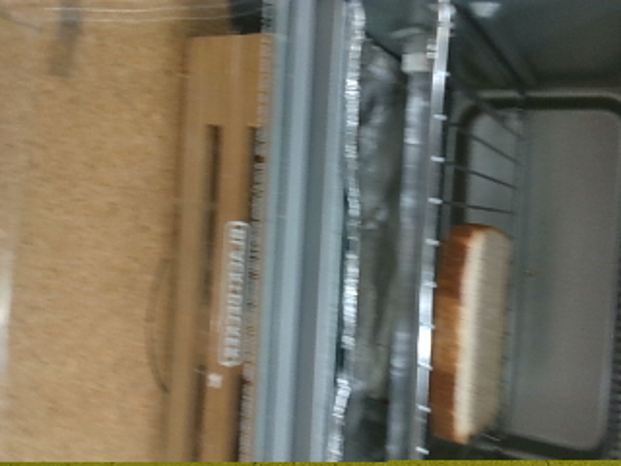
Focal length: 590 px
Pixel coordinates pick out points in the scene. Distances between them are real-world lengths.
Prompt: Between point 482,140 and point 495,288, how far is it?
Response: About 0.184 m, straight-line.

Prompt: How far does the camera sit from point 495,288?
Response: Estimated at 0.321 m.

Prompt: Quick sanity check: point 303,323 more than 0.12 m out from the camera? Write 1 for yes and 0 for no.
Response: 1

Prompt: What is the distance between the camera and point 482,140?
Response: Estimated at 0.470 m.

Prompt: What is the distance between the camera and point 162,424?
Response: I'd say 0.309 m.

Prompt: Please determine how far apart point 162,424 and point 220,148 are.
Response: I get 0.145 m.

